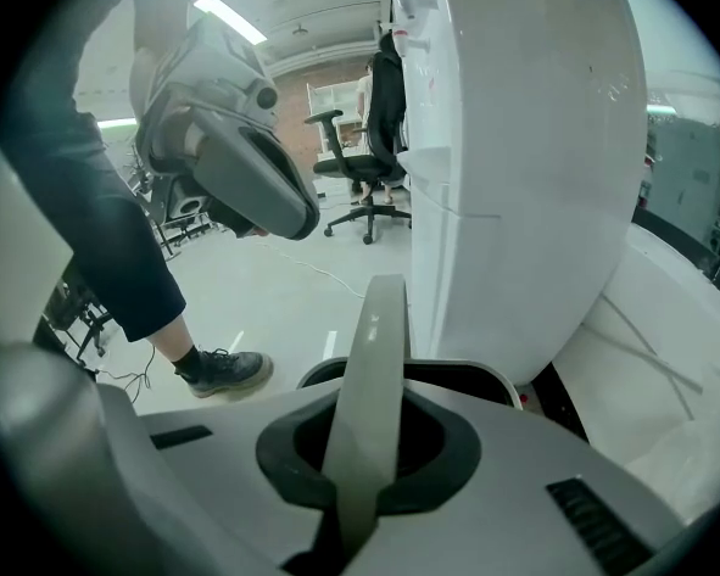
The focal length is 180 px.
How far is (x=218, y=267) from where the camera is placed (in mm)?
1180

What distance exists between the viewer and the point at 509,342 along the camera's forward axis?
23.3cm

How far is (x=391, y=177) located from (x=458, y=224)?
1.075 meters

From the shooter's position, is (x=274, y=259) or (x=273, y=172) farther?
(x=274, y=259)

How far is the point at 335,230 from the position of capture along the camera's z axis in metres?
1.416

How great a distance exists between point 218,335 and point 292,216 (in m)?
0.809

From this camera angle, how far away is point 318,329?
63.9cm

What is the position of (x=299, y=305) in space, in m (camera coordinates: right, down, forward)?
(-0.258, 0.072, 0.759)

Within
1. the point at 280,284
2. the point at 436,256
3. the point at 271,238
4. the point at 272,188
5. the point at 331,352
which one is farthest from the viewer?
the point at 271,238

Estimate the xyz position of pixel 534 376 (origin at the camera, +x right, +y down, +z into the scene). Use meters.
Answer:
(0.415, 0.217, 0.306)

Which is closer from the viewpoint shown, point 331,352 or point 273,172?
point 273,172

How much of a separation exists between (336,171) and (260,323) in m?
0.953

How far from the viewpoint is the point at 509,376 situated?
0.304m

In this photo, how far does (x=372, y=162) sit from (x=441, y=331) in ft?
3.461

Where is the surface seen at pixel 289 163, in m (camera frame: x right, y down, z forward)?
(-0.056, -0.096, 0.123)

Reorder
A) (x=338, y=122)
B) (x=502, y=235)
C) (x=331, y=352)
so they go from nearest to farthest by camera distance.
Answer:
(x=502, y=235), (x=331, y=352), (x=338, y=122)

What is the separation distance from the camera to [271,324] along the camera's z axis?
679 millimetres

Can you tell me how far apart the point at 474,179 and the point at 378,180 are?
1143mm

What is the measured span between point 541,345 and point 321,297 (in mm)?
738

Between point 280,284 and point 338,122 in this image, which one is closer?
point 280,284

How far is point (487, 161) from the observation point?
109 mm

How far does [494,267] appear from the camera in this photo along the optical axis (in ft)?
0.534

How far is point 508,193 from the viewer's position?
11.9 cm
